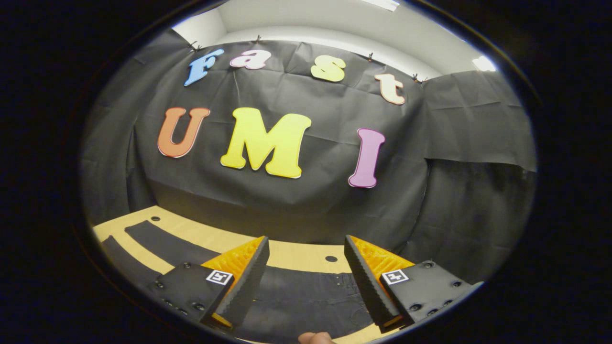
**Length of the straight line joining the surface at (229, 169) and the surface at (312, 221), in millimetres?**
590 mm

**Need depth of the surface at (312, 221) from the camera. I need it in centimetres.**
91.8 cm

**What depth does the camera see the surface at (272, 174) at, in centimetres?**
84.7 cm

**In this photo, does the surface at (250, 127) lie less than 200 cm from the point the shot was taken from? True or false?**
true

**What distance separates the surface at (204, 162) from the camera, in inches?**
30.1 in

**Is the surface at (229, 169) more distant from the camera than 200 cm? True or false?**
false

